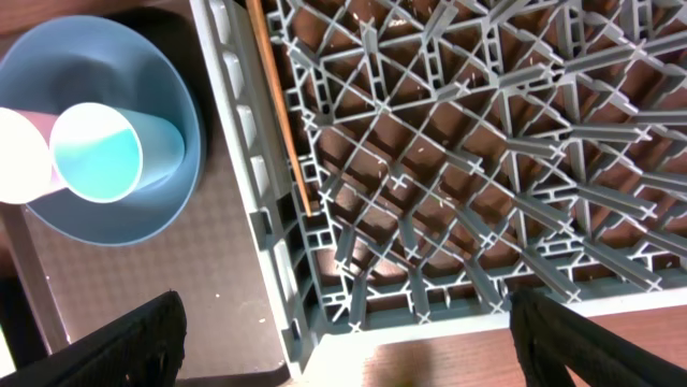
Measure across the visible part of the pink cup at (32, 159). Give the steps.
Real size ≈ 7.1 cm
Endpoints: (32, 112), (32, 200)
Apparent size = 200 − 112 = 88 px
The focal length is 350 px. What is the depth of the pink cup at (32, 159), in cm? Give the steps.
Depth = focal length × real size ÷ apparent size = 350 × 7.1 ÷ 88 = 28.2 cm
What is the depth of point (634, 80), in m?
0.289
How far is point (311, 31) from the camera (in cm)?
31.3
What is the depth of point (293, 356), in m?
0.276
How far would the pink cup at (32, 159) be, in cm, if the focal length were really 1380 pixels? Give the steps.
Depth = focal length × real size ÷ apparent size = 1380 × 7.1 ÷ 88 = 111.3 cm
